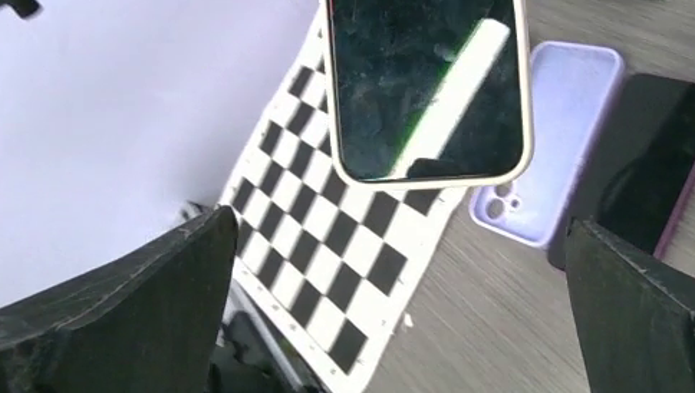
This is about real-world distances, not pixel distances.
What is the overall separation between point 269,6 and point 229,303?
35.0 cm

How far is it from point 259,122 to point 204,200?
15.0 centimetres

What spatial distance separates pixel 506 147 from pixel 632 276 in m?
0.115

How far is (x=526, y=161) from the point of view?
0.698 feet

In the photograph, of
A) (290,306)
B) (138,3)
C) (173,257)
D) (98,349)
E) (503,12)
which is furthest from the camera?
(138,3)

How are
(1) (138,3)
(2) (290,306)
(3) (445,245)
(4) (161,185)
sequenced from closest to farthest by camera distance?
(3) (445,245), (2) (290,306), (1) (138,3), (4) (161,185)

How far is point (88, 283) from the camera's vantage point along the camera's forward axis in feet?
0.345

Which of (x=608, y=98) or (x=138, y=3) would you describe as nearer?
(x=608, y=98)

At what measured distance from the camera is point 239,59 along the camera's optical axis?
30.12 inches

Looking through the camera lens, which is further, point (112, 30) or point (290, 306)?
point (112, 30)

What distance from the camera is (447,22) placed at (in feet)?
0.710

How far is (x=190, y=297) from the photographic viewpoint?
128 mm

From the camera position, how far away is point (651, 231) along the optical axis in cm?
36.4

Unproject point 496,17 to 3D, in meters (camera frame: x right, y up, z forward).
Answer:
(0.052, 0.062, 0.209)

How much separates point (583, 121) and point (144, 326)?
0.385 meters

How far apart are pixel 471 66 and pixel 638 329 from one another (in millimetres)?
134

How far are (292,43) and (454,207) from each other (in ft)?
1.271

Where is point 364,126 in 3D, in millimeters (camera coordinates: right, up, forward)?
(7, 26, 233)

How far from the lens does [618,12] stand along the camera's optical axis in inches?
17.06

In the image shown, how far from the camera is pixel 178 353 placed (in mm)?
123

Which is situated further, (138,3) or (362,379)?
(138,3)

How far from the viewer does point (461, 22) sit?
0.703ft

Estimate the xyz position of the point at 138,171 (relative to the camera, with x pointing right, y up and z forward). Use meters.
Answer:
(-0.250, 0.032, 0.776)
